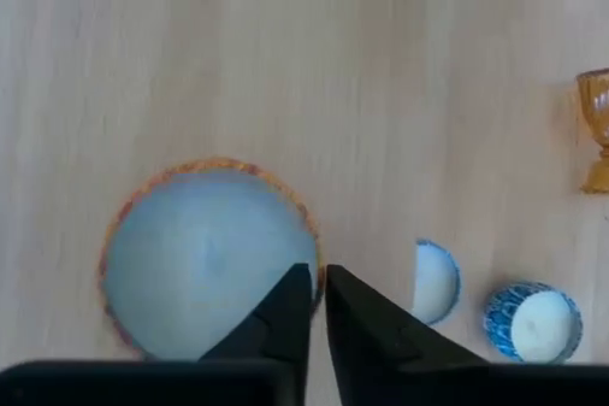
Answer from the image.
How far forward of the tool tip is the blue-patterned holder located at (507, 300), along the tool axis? 15.0 centimeters
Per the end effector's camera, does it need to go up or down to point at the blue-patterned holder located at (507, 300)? down
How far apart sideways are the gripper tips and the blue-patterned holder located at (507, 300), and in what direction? right by 15.2 centimeters
